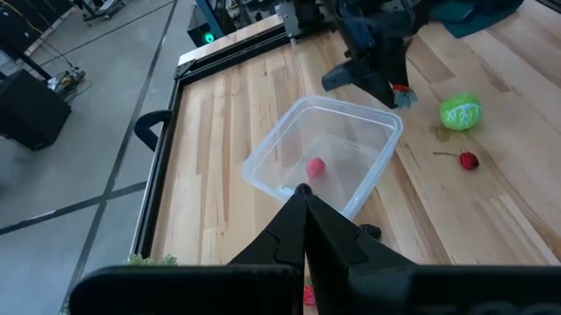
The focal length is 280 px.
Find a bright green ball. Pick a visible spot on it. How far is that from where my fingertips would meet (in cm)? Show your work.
Where the fingertips would meet: pixel (309, 209), depth ~ 11.0 cm
Bright green ball: pixel (460, 108), depth ~ 35.7 cm
Forward = object depth - fingertip depth = 35.7 - 11.0 = 24.7 cm
Right of the fingertips ~ 21.6 cm
Down from the fingertips ~ -8.6 cm
Total distance = sqrt(forward**2 + right**2 + down**2) = sqrt(24.7**2 + 21.6**2 + (-8.6)**2) = 33.9 cm
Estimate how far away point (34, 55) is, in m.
4.213
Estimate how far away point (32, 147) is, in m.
2.853
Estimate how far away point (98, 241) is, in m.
1.782
